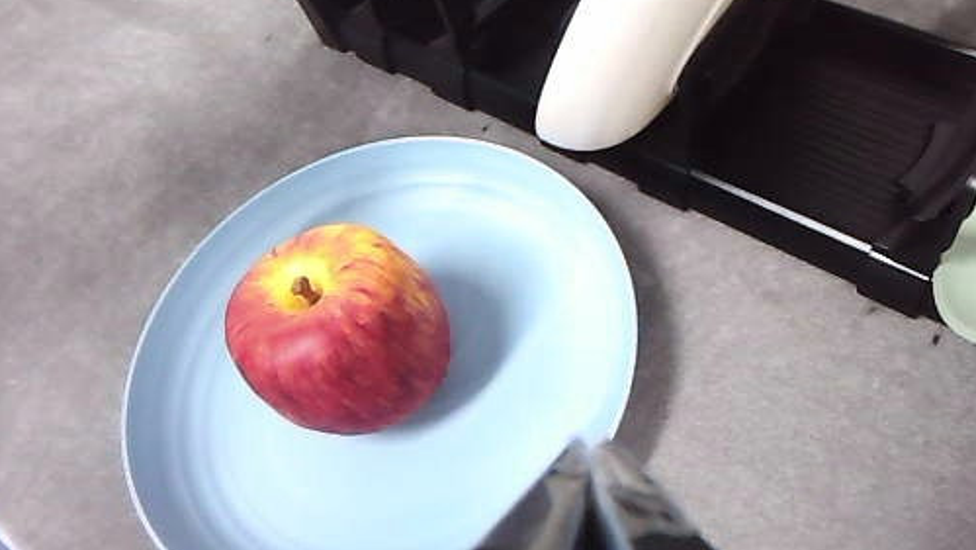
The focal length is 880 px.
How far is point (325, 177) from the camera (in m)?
0.382
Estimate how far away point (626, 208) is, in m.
0.374
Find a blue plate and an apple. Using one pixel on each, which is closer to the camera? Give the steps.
Blue plate: pixel (298, 525), depth ≈ 32.4 cm
Apple: pixel (333, 323), depth ≈ 28.5 cm
Comparison: 28.5 < 32.4
Closer to the camera: apple
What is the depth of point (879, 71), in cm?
37.8
